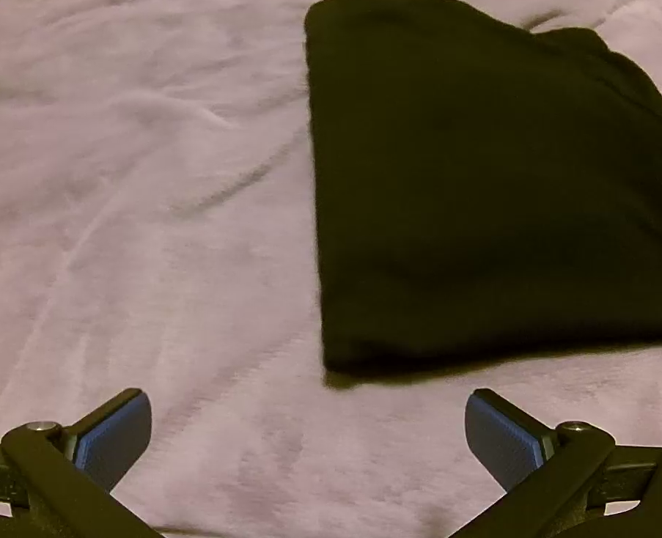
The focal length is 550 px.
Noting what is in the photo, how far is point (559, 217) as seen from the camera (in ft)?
0.799

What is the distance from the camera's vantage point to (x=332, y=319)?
23.0cm

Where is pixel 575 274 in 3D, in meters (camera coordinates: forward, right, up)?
(0.233, 0.111, -0.003)

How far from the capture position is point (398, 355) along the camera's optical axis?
0.737 feet

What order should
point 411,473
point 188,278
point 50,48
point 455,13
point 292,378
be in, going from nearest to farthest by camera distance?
point 411,473 → point 292,378 → point 188,278 → point 455,13 → point 50,48

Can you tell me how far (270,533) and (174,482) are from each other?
0.152 feet

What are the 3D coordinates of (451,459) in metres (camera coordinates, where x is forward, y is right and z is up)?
(0.212, 0.050, -0.078)

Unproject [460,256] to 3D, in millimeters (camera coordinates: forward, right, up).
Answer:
(234, 56, 6)

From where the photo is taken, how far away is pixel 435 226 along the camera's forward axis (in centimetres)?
24.0

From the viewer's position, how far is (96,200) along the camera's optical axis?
0.305 metres

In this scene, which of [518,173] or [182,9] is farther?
[182,9]

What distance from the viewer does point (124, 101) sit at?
35.9 cm

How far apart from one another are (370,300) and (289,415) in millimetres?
60

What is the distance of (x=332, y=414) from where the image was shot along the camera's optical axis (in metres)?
0.226

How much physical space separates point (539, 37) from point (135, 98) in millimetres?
293

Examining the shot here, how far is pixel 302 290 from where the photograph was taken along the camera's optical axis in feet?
0.856

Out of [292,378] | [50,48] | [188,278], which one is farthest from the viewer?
[50,48]

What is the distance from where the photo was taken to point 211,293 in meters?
0.261

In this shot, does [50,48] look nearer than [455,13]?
No

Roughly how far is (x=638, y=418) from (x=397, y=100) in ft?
0.663

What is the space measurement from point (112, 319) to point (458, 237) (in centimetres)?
16.8

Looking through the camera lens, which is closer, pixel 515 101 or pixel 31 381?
pixel 31 381
